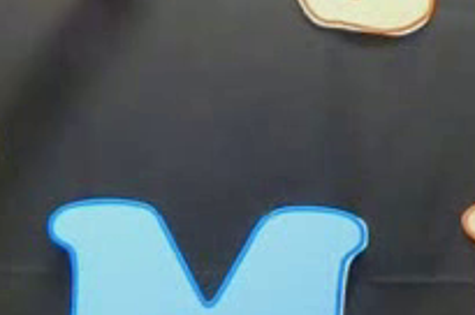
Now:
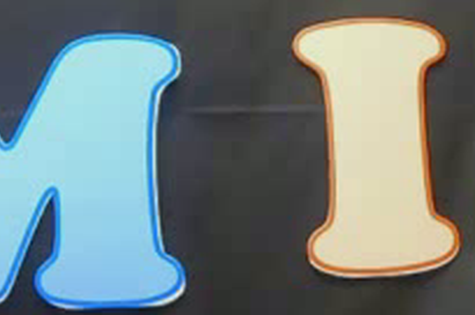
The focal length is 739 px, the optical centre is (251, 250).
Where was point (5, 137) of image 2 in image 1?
[207, 296]
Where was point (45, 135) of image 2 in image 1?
[244, 296]
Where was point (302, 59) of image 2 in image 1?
[470, 233]
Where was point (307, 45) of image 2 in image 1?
[474, 220]
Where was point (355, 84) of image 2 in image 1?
out of view
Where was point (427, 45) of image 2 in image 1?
out of view
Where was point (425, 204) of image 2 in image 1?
out of view
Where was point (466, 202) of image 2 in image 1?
out of view
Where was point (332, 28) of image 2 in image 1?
out of view
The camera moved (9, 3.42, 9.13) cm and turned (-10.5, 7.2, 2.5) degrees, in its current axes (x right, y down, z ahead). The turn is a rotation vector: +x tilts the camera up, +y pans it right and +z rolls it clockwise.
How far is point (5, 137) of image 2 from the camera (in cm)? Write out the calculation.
In image 1: (207, 296)
Lens distortion: too large to triangulate
Depth by eye ≈ 65.6 cm
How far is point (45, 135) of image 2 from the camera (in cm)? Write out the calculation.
In image 1: (244, 296)
Lens distortion: too large to triangulate
Depth by eye ≈ 66.0 cm
